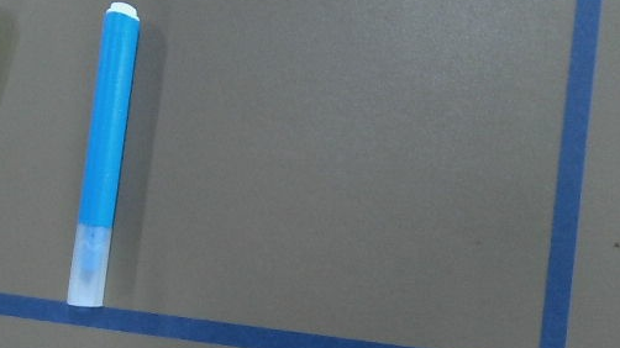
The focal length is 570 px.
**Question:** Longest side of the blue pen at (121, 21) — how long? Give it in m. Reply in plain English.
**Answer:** From one end to the other, the blue pen at (121, 21) is roughly 0.13 m.

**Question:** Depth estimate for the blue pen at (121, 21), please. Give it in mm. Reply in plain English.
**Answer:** The range from the camera to the blue pen at (121, 21) is 248 mm.

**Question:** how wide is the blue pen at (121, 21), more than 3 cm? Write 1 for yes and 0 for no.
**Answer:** 0

